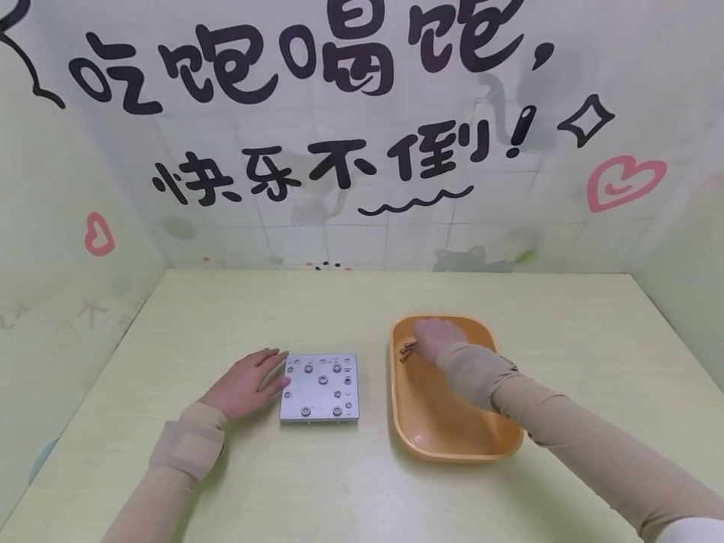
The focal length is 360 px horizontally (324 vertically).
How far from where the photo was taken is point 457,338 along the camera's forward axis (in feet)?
1.655

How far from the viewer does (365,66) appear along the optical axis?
1.563 ft

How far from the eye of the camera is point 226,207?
2.155ft

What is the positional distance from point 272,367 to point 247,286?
0.277 m

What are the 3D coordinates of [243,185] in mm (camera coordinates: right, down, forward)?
(-208, -167, 617)

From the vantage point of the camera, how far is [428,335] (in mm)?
503

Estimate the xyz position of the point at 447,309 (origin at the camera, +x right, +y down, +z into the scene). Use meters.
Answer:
(0.162, 0.079, 0.701)

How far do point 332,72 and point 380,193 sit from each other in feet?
0.729

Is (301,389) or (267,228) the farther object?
(267,228)

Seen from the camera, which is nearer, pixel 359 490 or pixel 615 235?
pixel 359 490

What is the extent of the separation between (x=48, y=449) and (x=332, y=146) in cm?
65.8

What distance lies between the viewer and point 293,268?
80.3cm

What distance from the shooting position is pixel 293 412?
51.5 centimetres

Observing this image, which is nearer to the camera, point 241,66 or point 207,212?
point 241,66

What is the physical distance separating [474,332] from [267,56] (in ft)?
1.783

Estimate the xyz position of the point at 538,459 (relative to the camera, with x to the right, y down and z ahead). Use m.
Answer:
(0.229, 0.271, 0.489)

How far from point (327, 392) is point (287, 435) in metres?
0.091

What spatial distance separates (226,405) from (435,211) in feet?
1.618

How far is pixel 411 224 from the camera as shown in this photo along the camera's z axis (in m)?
0.698

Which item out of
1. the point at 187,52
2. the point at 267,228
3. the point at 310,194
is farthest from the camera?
the point at 267,228

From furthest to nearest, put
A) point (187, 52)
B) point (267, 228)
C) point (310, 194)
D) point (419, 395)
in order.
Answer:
point (267, 228) → point (310, 194) → point (419, 395) → point (187, 52)

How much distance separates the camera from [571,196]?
0.645 metres

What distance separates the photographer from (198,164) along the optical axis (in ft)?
1.909
